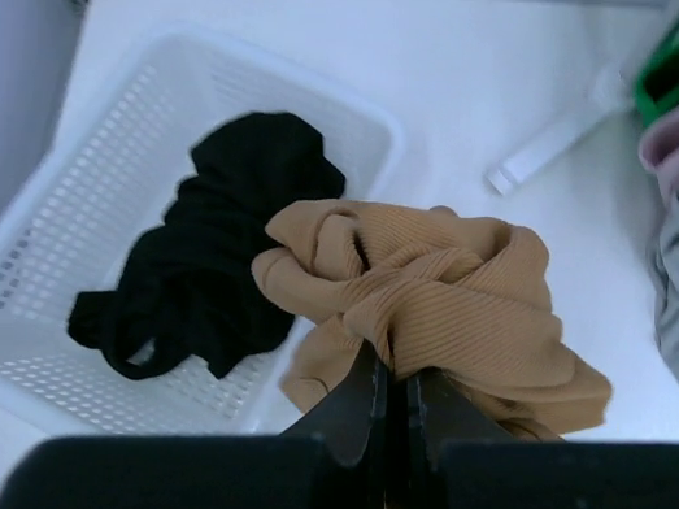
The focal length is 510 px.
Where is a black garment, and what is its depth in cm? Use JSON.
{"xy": [188, 297], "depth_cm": 43.5}
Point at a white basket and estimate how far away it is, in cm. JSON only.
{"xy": [104, 187], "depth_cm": 46.5}
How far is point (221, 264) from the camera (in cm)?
42.0
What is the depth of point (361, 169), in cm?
49.8
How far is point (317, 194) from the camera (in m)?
0.473
